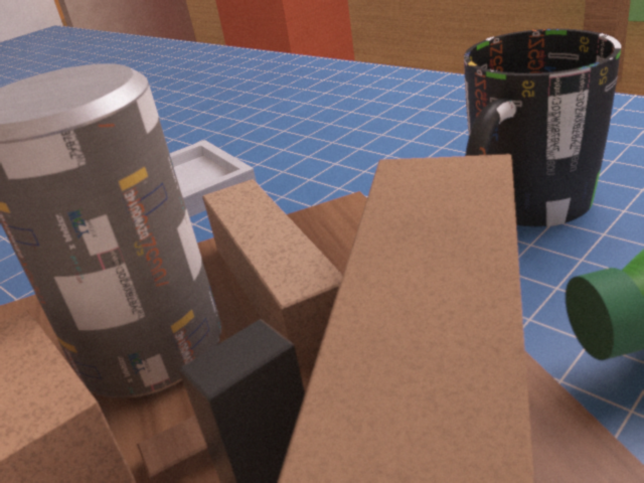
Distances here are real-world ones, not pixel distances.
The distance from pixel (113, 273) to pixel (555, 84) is 0.202 metres.
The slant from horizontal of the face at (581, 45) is 89 deg.
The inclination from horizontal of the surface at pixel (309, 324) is 90 deg.
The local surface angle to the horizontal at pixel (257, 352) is 0 deg.
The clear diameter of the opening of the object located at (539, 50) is 0.067 metres.
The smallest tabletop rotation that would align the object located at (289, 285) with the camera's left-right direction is 65 deg.
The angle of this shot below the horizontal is 32 deg.
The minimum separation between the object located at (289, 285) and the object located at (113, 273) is 0.017 metres.
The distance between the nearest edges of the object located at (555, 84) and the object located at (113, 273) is 0.123 metres.
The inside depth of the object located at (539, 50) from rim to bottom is 0.080 metres.
